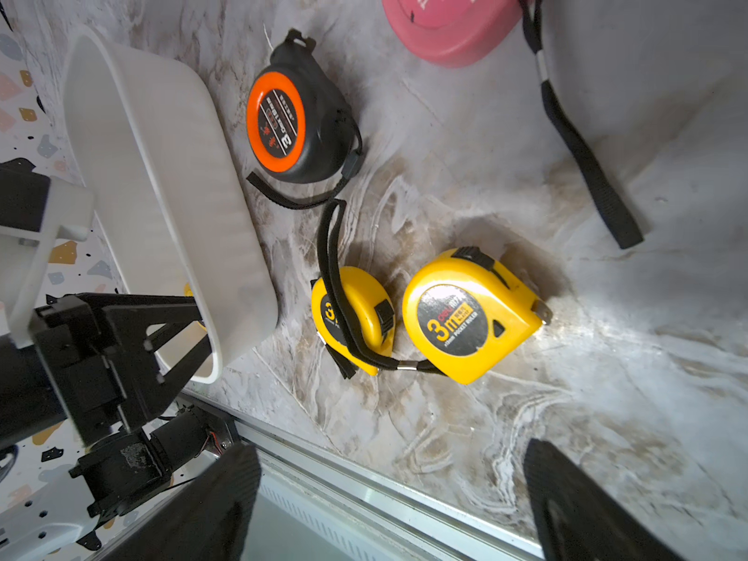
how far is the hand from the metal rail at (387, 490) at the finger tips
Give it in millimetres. Approximately 204 millimetres
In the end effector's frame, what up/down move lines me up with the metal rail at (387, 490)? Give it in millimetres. 178 millimetres down
